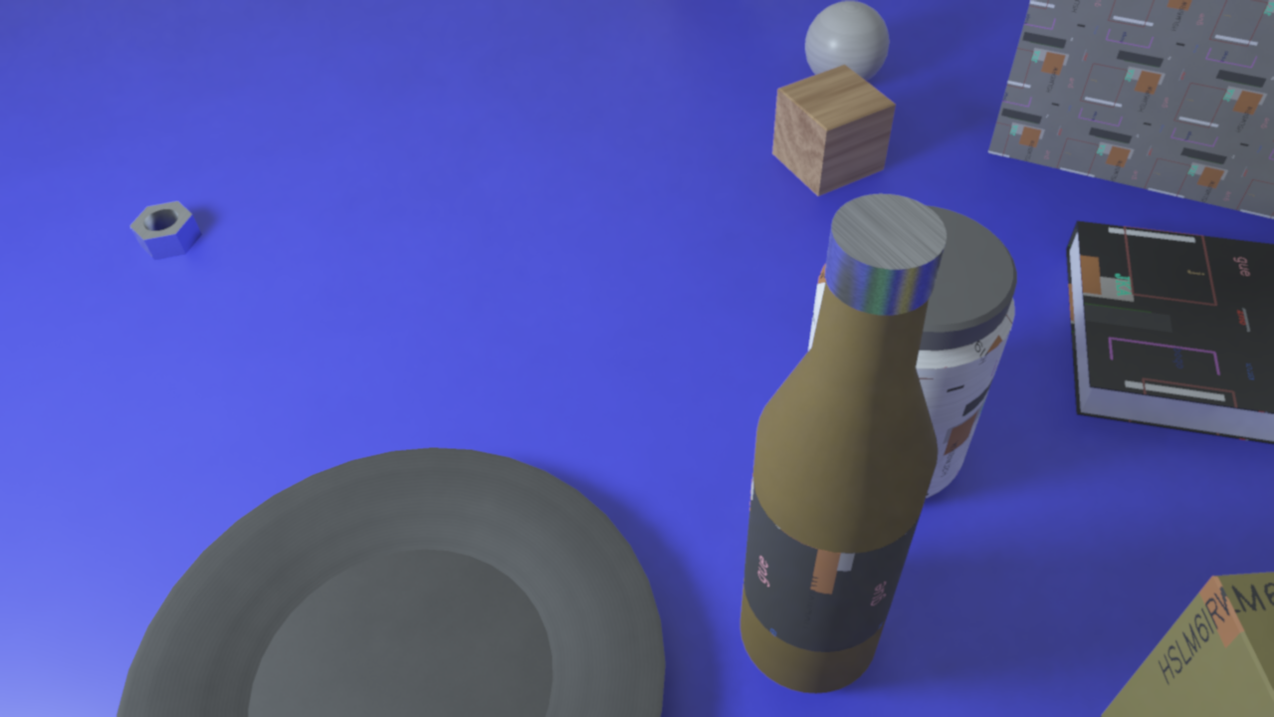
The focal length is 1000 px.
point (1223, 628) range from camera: 27 cm
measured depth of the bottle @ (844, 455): 31 cm
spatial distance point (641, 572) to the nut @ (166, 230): 37 cm
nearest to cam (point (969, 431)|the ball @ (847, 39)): point (969, 431)
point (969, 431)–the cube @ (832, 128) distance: 22 cm
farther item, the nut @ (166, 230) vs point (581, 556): the nut @ (166, 230)
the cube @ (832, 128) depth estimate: 59 cm
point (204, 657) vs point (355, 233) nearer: point (204, 657)
